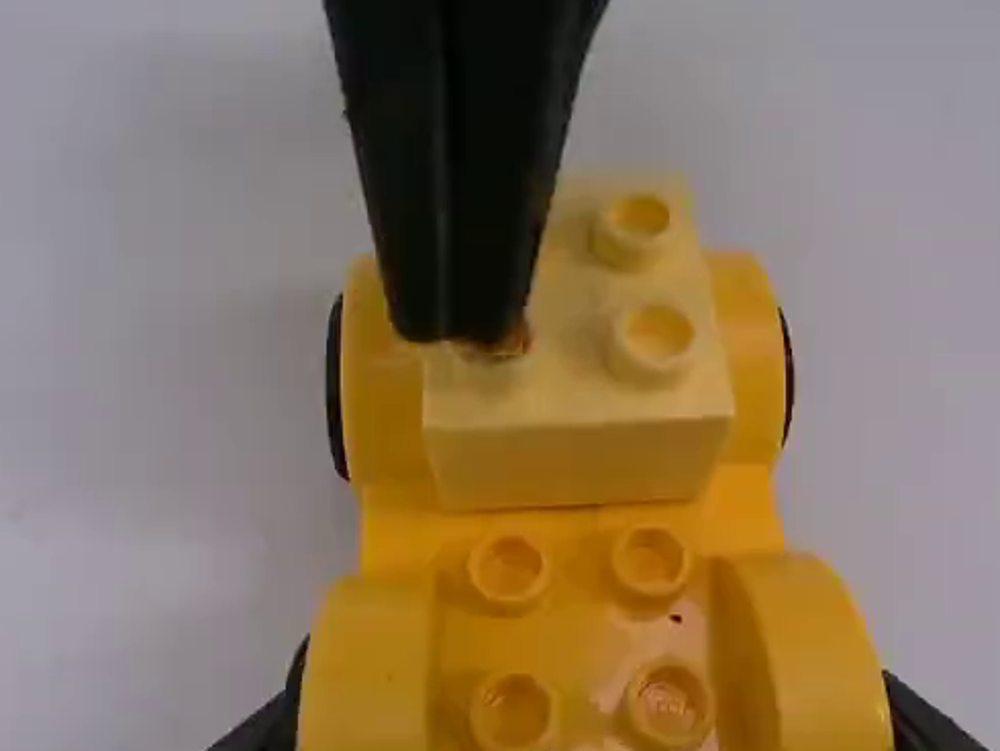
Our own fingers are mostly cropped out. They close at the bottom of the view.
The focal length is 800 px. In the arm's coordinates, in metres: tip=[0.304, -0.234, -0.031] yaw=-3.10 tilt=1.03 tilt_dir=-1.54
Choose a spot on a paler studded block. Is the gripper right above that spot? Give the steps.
Paler studded block: pixel (576, 458)
Where the gripper would land: (592, 717)
Error right in the picture ≈ -0.002 m
Error up in the picture ≈ 0.019 m
Picture right, in the arm's axes = (cos(yaw), sin(yaw)) = (cos(-3.10), sin(-3.10)) = (-0.999, -0.042)
Picture up, in the arm's axes = (-sin(yaw), cos(yaw)) = (0.042, -0.999)
Move = error right * picture right + error up * picture up = -0.002 * (-0.999, -0.042) + 0.019 * (0.042, -0.999) = (0.003, -0.019) m
Goal = tip + move = (0.304, -0.234) + (0.003, -0.019) = (0.307, -0.253) m
Distance to move = sqrt(0.003^2 + (-0.019)^2) = 0.019 m
Lined up (within 0.02 m)? 0.019 < 0.02, so yes
